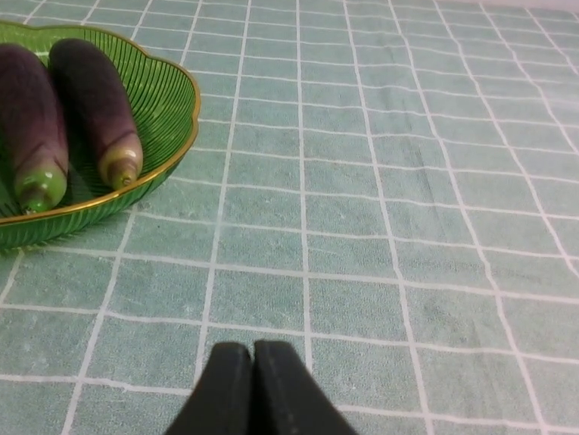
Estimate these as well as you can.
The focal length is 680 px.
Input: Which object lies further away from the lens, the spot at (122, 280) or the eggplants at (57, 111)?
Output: The eggplants at (57, 111).
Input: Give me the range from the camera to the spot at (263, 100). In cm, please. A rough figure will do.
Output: 52 centimeters.
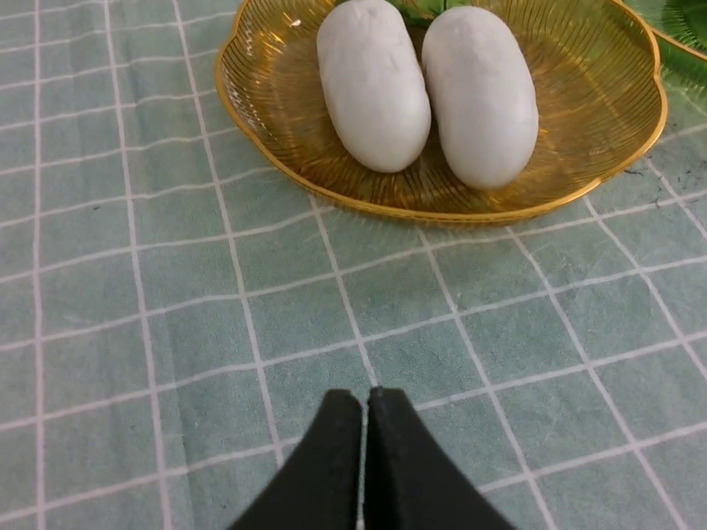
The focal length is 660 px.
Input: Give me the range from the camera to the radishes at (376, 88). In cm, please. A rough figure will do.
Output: 33 centimeters.
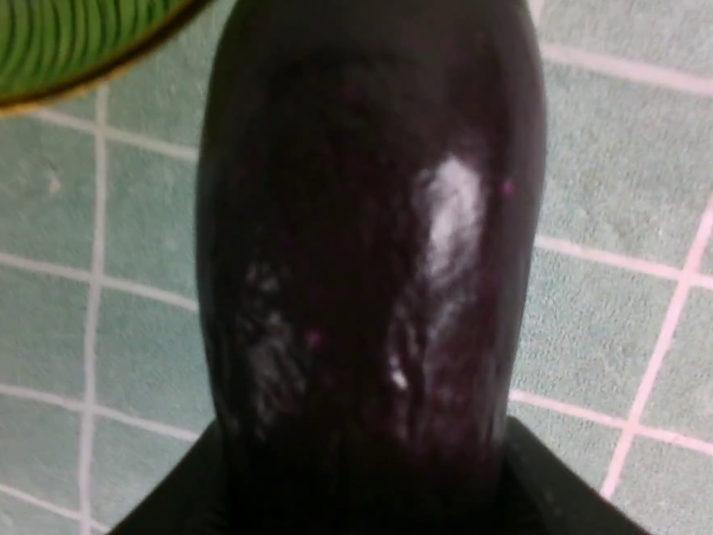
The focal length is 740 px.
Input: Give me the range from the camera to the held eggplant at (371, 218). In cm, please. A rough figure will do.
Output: 8 centimeters.
